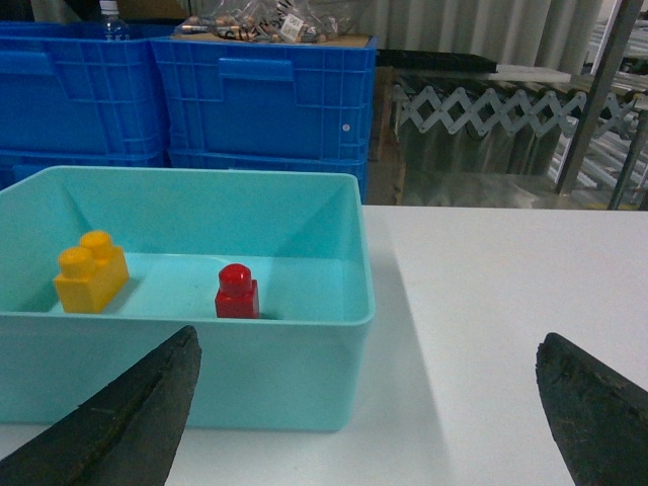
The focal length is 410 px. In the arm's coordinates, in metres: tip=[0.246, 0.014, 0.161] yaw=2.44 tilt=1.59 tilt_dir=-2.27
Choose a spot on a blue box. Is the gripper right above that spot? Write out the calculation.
Blue box: at (253, 375)
Going straight down, the gripper lands: below the picture
Gap right in the picture ≈ -0.051 m
Gap up in the picture ≈ 0.090 m
Picture right, in the arm's axes = (cos(yaw), sin(yaw)) = (cos(2.44), sin(2.44)) = (-0.764, 0.645)
Picture up, in the arm's axes = (-sin(yaw), cos(yaw)) = (-0.645, -0.764)
Move = gap right · picture right + gap up · picture up = -0.051 · (-0.764, 0.645) + 0.090 · (-0.645, -0.764) = (-0.019, -0.102) m
Target = tip + move = (0.246, 0.014) + (-0.019, -0.102) = (0.227, -0.088) m
Length of the move = √((-0.019)² + (-0.102)²) = 0.104 m
Lined up (within 0.02 m)? 0.104 ≥ 0.02, so no
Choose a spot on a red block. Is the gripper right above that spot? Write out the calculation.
Red block: at (236, 294)
Going straight down, the gripper lands: below the picture
Gap right in the picture ≈ -0.082 m
Gap up in the picture ≈ 0.186 m
Picture right, in the arm's axes = (cos(yaw), sin(yaw)) = (cos(2.44), sin(2.44)) = (-0.764, 0.645)
Picture up, in the arm's axes = (-sin(yaw), cos(yaw)) = (-0.645, -0.764)
Move = gap right · picture right + gap up · picture up = -0.082 · (-0.764, 0.645) + 0.186 · (-0.645, -0.764) = (-0.057, -0.195) m
Target = tip + move = (0.246, 0.014) + (-0.057, -0.195) = (0.189, -0.181) m
Length of the move = √((-0.057)² + (-0.195)²) = 0.203 m
Lined up (within 0.02 m)? 0.203 ≥ 0.02, so no
